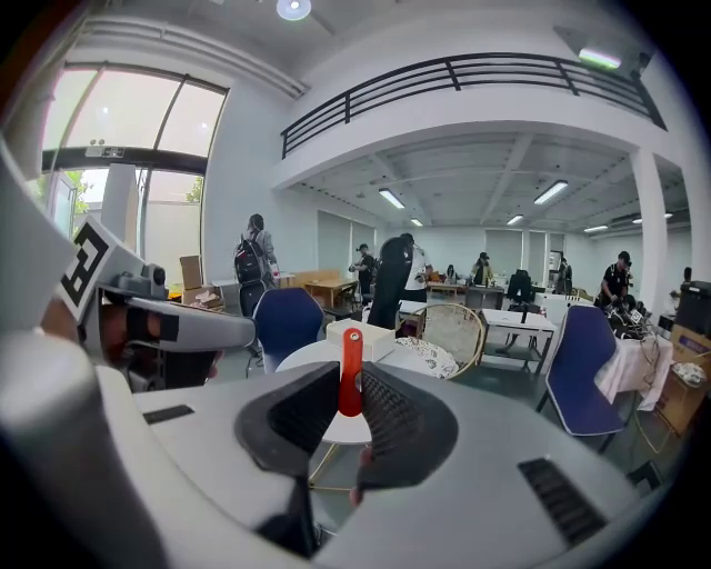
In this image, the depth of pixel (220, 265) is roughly 2.3 metres.
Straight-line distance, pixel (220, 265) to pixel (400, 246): 2.7 metres.
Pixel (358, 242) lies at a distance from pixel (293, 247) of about 2.3 metres.
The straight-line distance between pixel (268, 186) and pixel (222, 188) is 0.9 metres.
